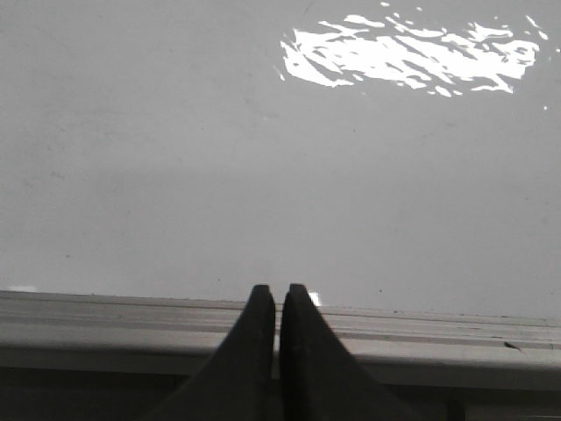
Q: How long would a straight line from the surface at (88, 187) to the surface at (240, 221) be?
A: Best guess: 6.2cm.
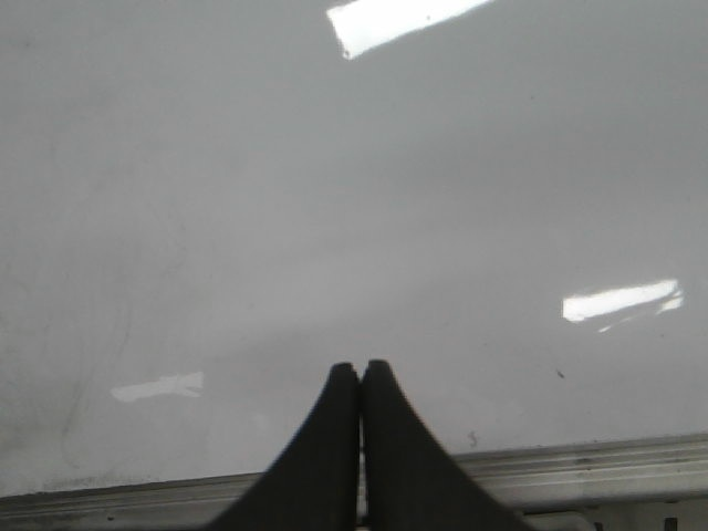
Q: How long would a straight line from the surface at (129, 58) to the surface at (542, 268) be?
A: Best guess: 19.8cm.
